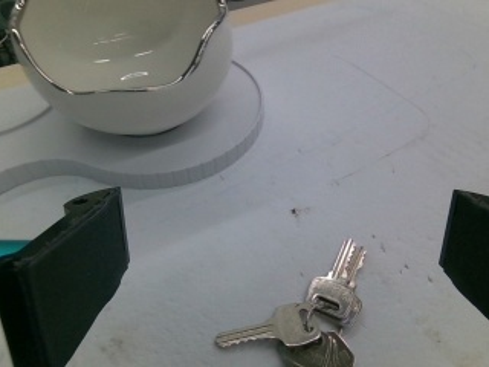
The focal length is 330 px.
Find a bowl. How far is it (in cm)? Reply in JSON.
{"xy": [126, 58], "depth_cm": 26.0}
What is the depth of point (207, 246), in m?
0.200
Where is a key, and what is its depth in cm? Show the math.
Pixel: (292, 326)
Opposite edges: (215, 340), (316, 320)
Size in the image = √((316 - 215)² + (340 - 320)²) = 103 px
Physical size ≈ 5.2 cm
Depth = focal length × physical size / size in the image = 330 × 5.2 / 103 = 16.7 cm
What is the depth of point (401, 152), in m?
0.261
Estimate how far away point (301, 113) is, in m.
0.287
